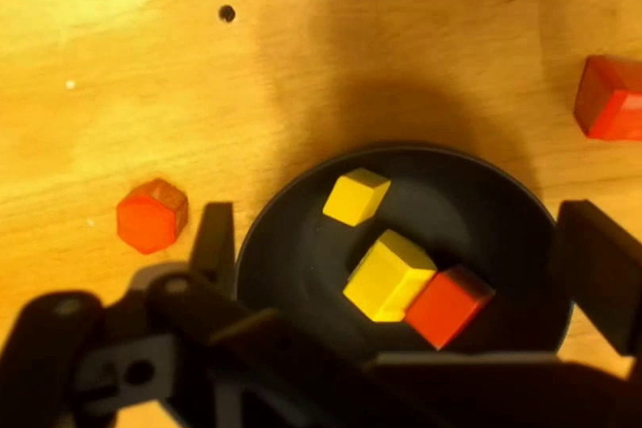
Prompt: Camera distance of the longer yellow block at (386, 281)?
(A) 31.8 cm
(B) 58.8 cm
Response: A

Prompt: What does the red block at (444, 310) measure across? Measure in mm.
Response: 30 mm.

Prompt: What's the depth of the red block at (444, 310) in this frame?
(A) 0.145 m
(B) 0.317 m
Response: B

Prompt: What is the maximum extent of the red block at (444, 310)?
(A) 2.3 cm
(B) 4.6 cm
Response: B

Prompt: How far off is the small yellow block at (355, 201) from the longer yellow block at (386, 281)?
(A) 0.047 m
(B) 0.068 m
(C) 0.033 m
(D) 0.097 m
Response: A

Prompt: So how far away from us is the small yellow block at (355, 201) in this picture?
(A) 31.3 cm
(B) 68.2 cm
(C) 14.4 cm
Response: A

